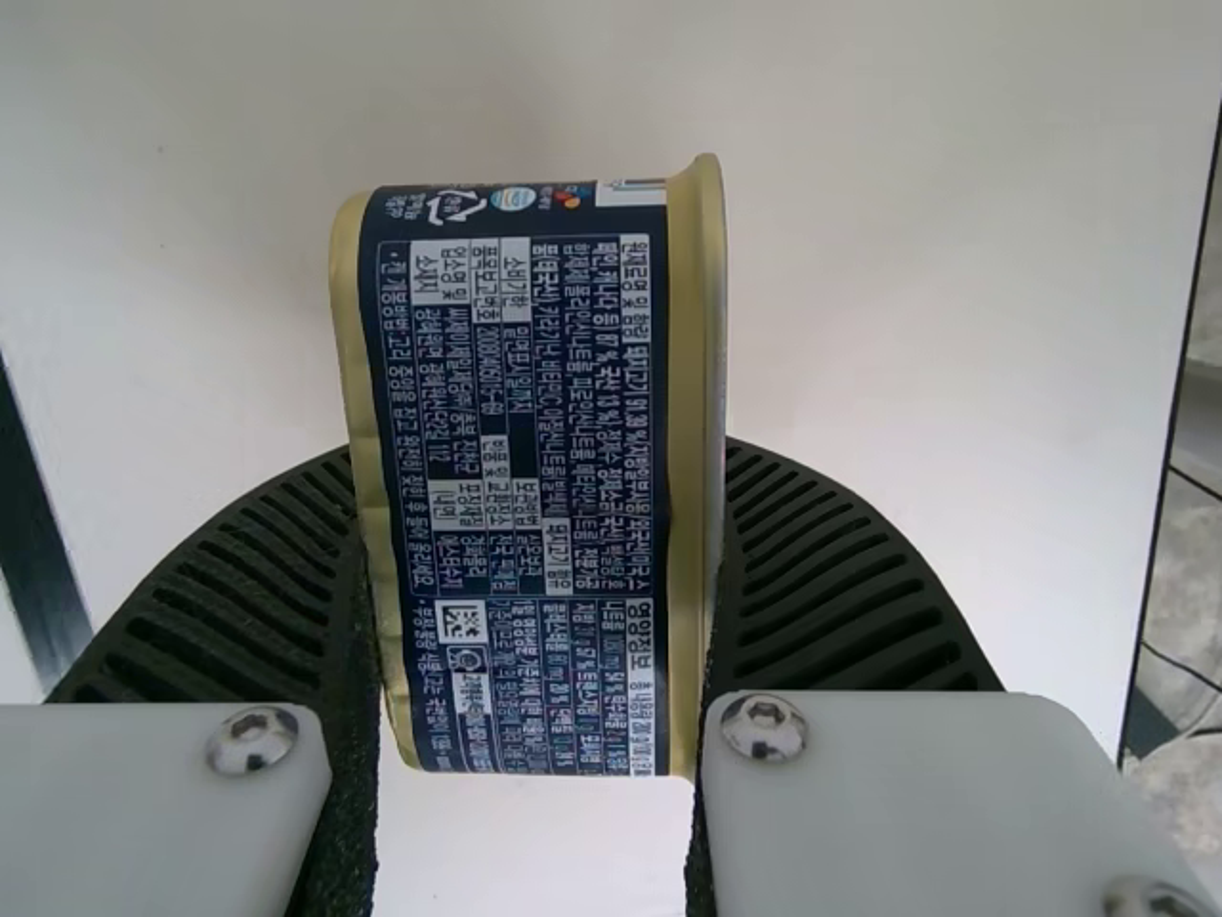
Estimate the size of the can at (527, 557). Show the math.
Real size ≈ 7.8 cm
Edge pixels: (527, 184), (527, 772)
Size in the image = 772 - 184 = 588 px
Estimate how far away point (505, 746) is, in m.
0.103
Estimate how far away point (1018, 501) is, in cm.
21.3
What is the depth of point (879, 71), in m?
0.177
